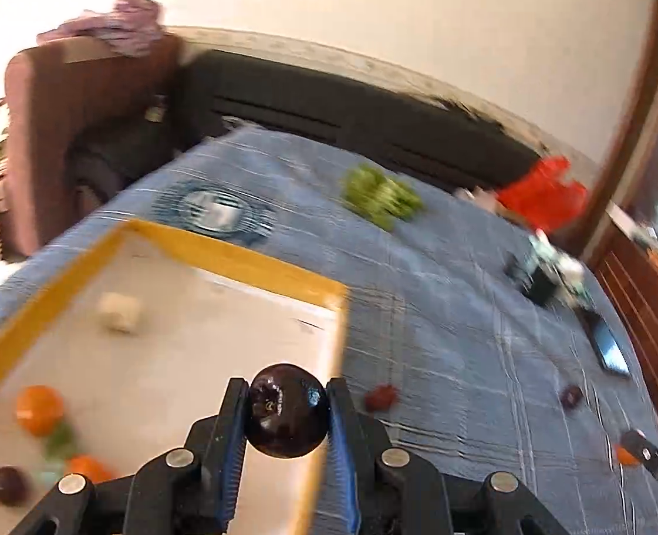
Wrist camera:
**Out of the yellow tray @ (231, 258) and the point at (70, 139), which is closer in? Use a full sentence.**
When the yellow tray @ (231, 258) and the point at (70, 139) are compared by distance to the camera, the closer is the yellow tray @ (231, 258).

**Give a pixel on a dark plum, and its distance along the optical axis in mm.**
(8, 485), 111 millimeters

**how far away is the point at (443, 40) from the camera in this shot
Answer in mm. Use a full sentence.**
The point at (443, 40) is at a depth of 1407 millimeters.

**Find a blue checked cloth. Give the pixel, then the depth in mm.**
(466, 310), 420 millimeters

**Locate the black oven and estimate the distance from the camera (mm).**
This photo doesn't show any black oven.

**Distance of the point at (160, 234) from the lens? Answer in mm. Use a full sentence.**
The distance from the camera to the point at (160, 234) comes out to 323 millimeters.

